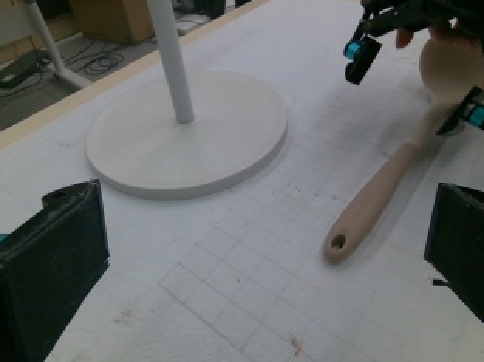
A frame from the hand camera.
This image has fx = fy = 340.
**Question:** Which image direction, left or right, takes a centred tool away from the handle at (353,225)?
**Answer:** left

**Question:** If the robot turned its wrist camera as little as possible so that the handle ended up dead centre, would it turn left or right?
**Answer:** right

